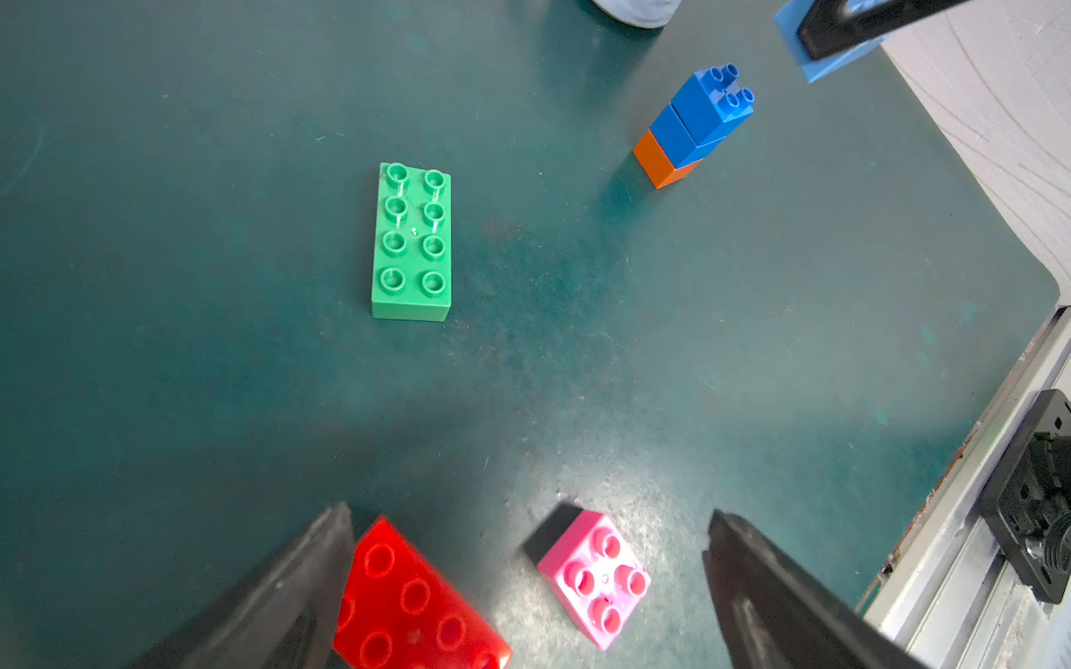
Q1. The long green brick near 410,244: how wide?
A1. Around 3.0 centimeters.

Q2. How wide is the pink brick near 594,577, so I know how far to open the claw?
A2. Around 3.3 centimeters.

Q3. How long would a straight line from the long green brick near 410,244 to the long red brick near 405,602 be?
A3. Around 12.2 centimeters.

Q4. Given the long green brick near 410,244 and the long red brick near 405,602, return the one farther from the camera.
A4. The long green brick.

Q5. Check the length of the long green brick near 410,244.
A5. Around 6.5 centimeters.

